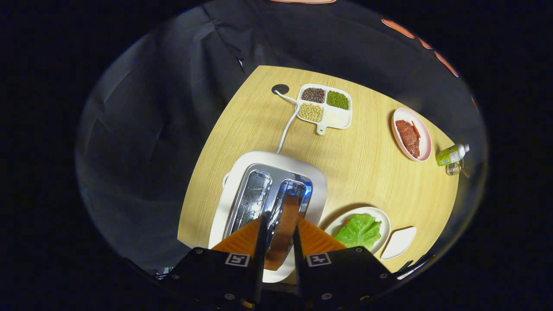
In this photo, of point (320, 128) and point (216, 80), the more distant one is point (216, 80).
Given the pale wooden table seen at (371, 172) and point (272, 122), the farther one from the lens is point (272, 122).
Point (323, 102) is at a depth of 36 centimetres.
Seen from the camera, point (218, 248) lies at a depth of 8 centimetres.
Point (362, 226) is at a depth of 25 centimetres.
